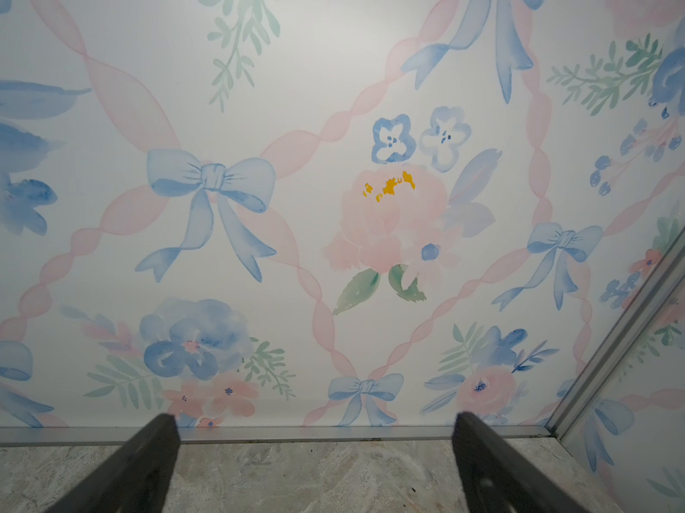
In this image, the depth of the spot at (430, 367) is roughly 55 centimeters.
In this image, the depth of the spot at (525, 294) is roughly 54 centimeters.
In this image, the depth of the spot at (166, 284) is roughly 36 centimeters.
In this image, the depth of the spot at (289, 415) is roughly 50 centimeters.
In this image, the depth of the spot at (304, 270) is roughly 41 centimeters.
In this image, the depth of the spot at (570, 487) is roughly 57 centimeters.
